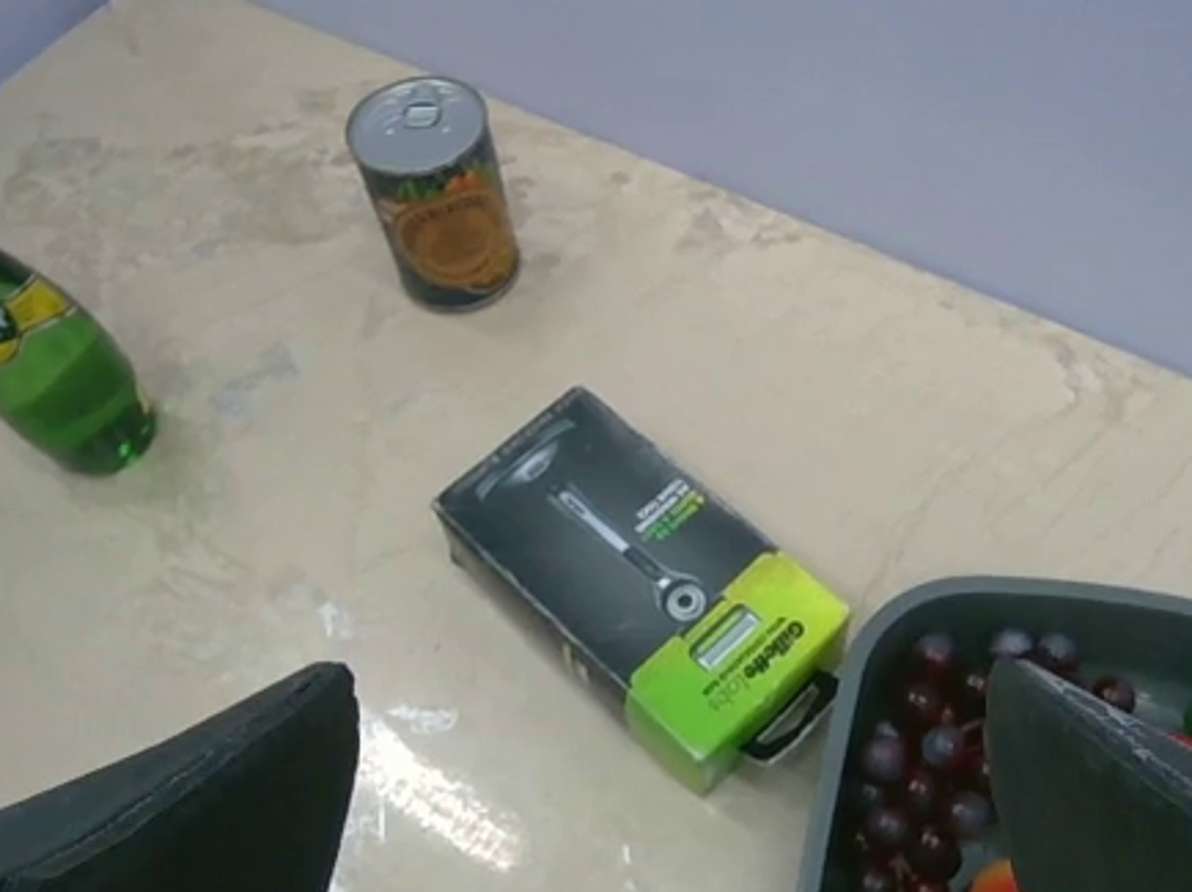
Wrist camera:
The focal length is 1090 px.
width (the black-and-green cardboard box at pixel <677, 613>)	10.2 centimeters.
the black-and-green cardboard box at pixel <677, 613> actual length	19.7 centimeters.
the bottle at pixel <26, 344> observed depth	50.5 centimeters.
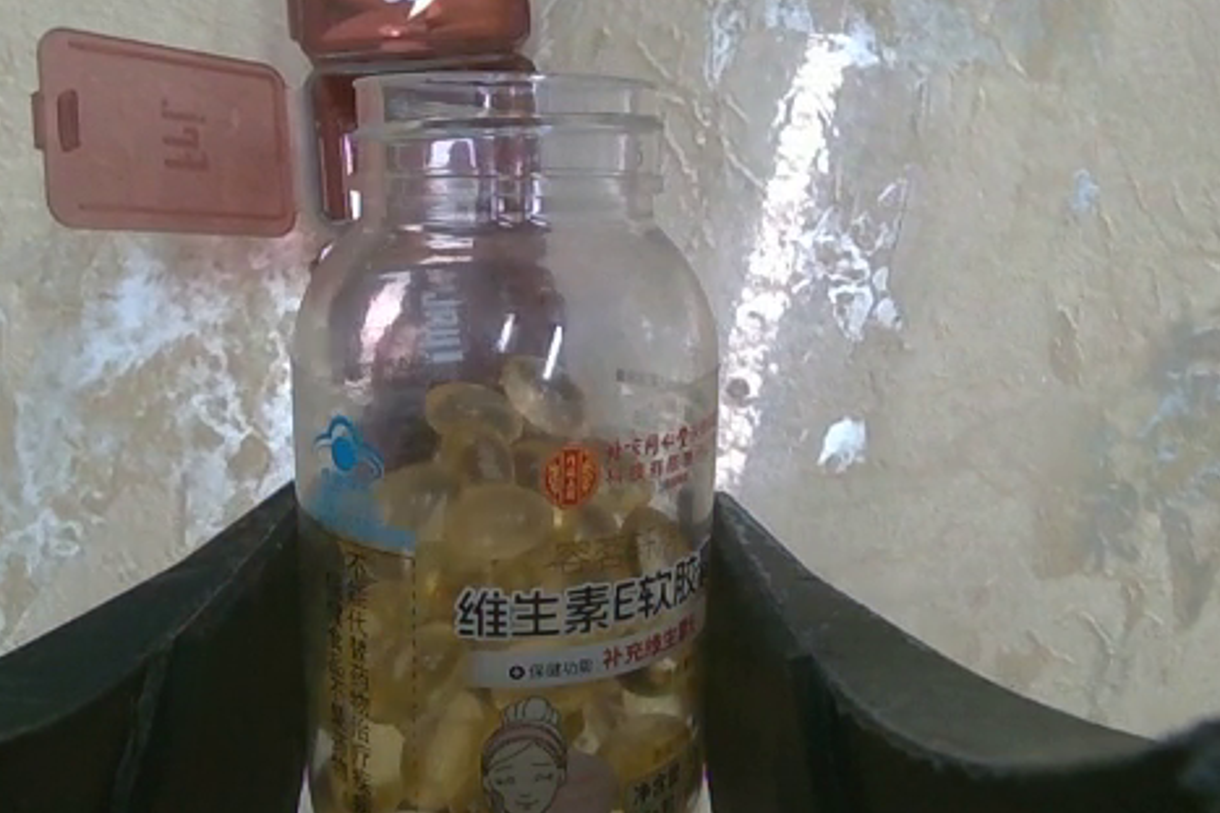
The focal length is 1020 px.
width (the lid at pixel <160, 137>)	3.8 centimeters.
the lid at pixel <160, 137> observed depth	14.8 centimeters.
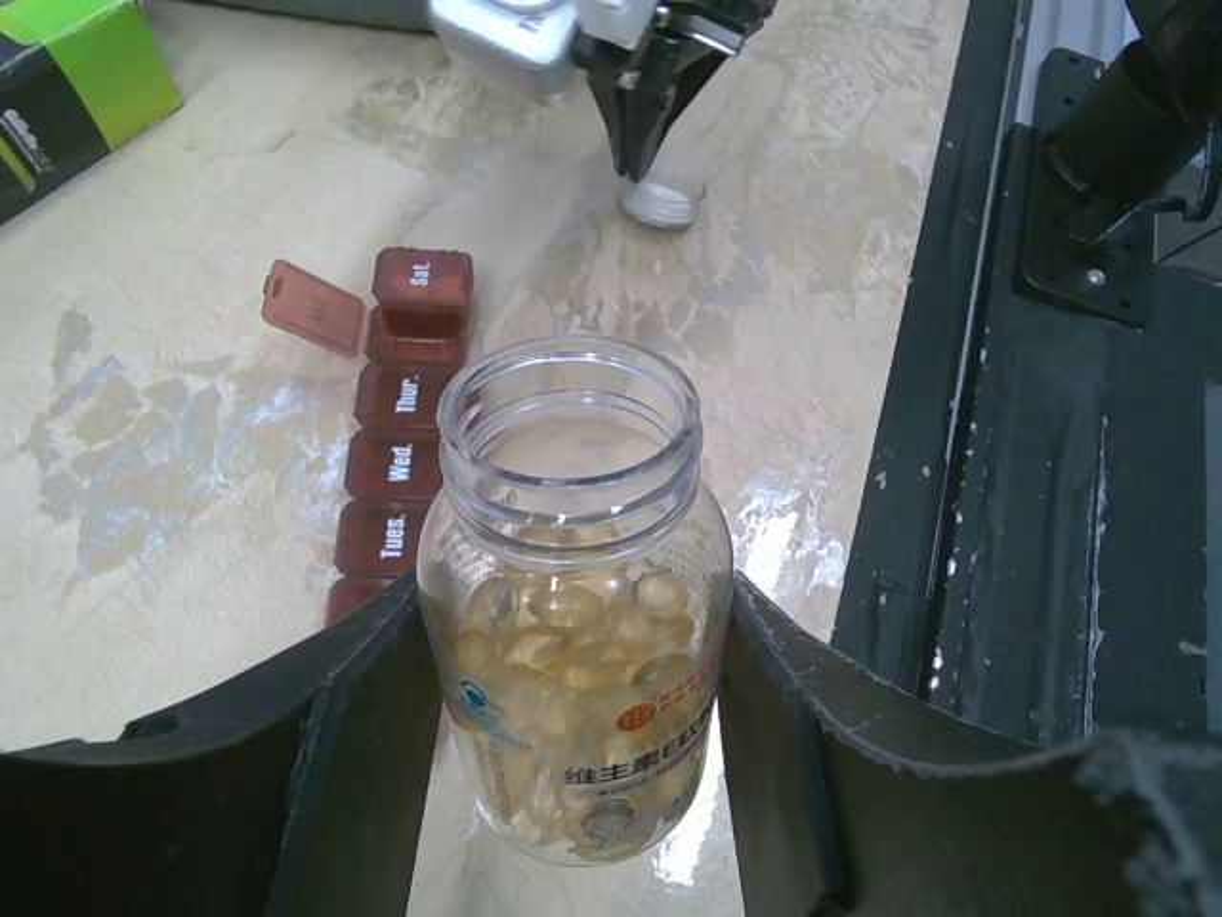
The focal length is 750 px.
width (the bottle at pixel <575, 564>)	4.7 centimeters.
the bottle at pixel <575, 564> observed depth	9.7 centimeters.
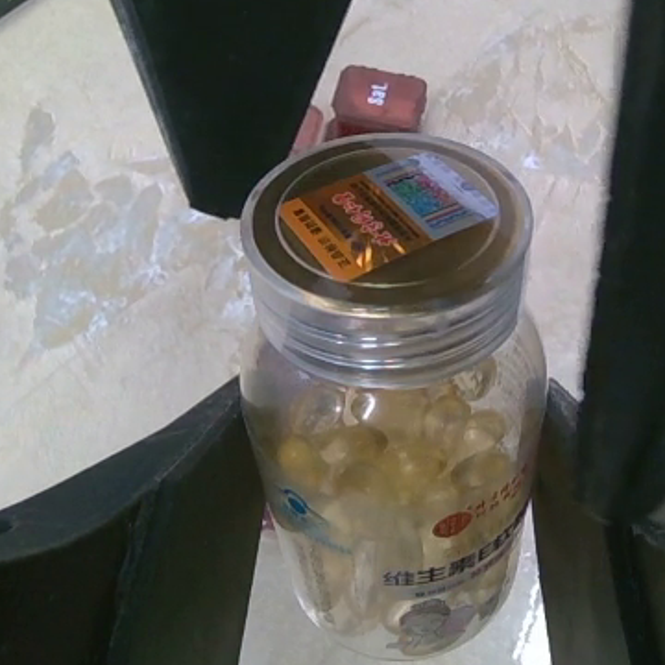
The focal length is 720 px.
the bottle at pixel <394, 379> observed depth	9.5 centimeters.
